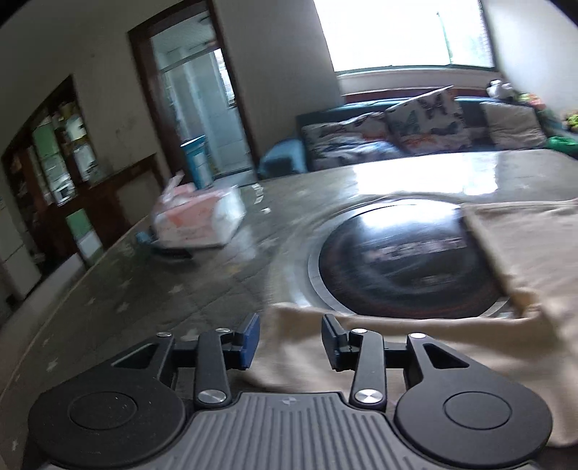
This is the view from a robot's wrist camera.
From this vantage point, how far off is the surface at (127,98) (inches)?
about 70.9 inches
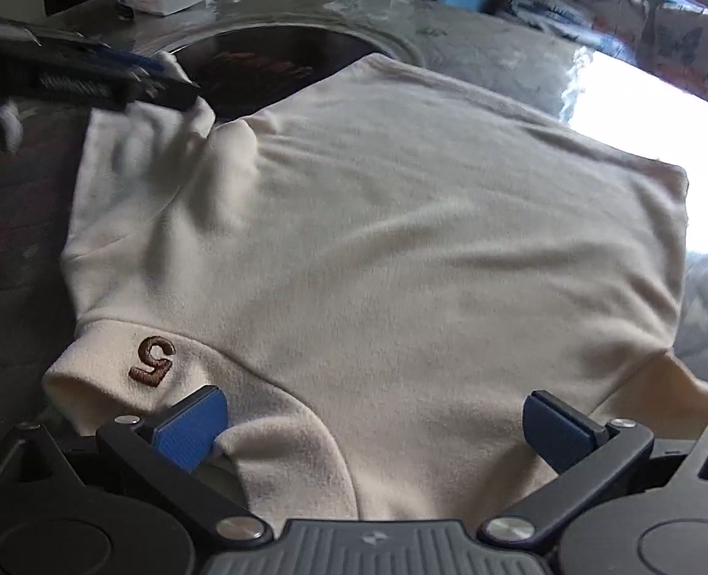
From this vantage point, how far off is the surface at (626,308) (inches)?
about 7.5 inches
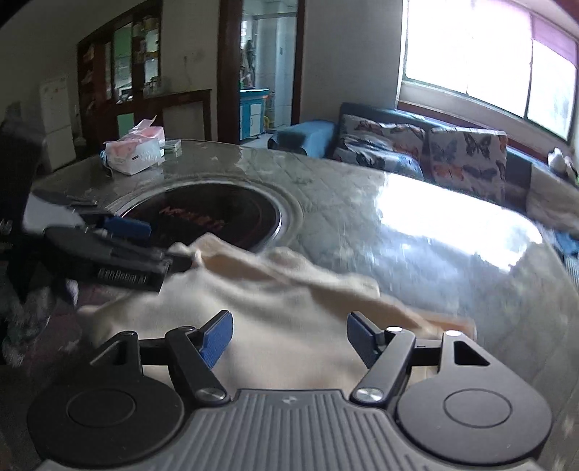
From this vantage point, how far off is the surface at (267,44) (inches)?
about 130.9 inches
